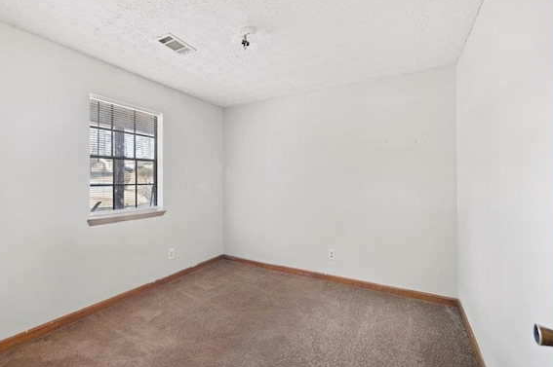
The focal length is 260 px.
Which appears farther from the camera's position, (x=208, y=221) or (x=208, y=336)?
(x=208, y=221)

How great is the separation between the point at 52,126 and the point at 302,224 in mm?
2907

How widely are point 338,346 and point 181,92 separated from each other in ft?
11.2

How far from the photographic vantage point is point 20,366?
1.68 meters

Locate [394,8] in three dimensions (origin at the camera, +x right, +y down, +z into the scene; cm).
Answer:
(82, -122, 183)

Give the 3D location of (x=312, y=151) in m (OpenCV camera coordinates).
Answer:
(0.48, -0.43, 3.47)

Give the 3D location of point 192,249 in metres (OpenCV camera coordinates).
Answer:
(-1.21, 0.95, 3.58)

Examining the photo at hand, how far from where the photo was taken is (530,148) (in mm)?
1086

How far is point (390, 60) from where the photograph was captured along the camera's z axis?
8.63 feet

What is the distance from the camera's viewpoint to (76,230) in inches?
90.5

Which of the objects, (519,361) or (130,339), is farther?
(130,339)

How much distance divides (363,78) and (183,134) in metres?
2.39

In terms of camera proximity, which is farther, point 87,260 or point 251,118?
point 251,118

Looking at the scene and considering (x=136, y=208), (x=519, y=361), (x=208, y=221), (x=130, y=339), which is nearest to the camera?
(x=519, y=361)

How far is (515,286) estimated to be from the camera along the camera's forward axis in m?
1.24

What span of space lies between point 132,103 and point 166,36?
3.46ft

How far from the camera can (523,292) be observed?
1151 mm

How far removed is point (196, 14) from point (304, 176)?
2.26m

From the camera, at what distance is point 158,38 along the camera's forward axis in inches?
83.1

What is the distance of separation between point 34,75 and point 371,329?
3586 mm

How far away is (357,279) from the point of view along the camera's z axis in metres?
3.17

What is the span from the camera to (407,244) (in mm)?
2925

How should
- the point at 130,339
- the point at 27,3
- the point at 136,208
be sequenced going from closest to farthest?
the point at 27,3 → the point at 130,339 → the point at 136,208
